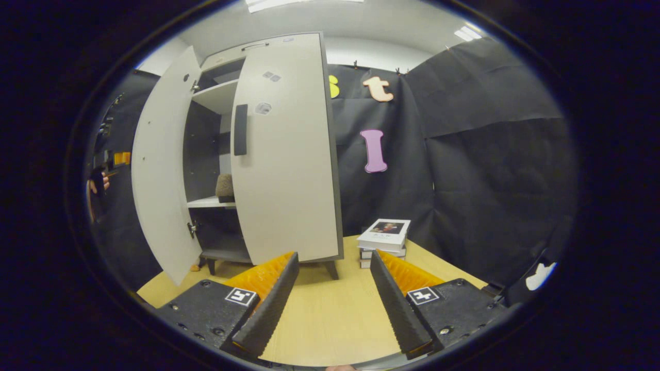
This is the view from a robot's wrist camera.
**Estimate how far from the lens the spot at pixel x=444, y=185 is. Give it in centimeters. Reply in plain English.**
From where the picture was taken, the spot at pixel x=444, y=185 is about 86.6 cm away.

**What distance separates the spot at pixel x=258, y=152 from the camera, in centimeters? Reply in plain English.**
In this image, the depth of the spot at pixel x=258, y=152 is roughly 34.5 cm.

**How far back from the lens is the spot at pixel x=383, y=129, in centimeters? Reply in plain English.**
The spot at pixel x=383, y=129 has a depth from the camera of 92.3 cm.

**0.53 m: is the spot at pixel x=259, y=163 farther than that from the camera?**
Nope

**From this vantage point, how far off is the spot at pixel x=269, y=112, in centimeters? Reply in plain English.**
From where the picture was taken, the spot at pixel x=269, y=112 is about 34.0 cm away.

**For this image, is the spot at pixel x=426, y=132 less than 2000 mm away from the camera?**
Yep

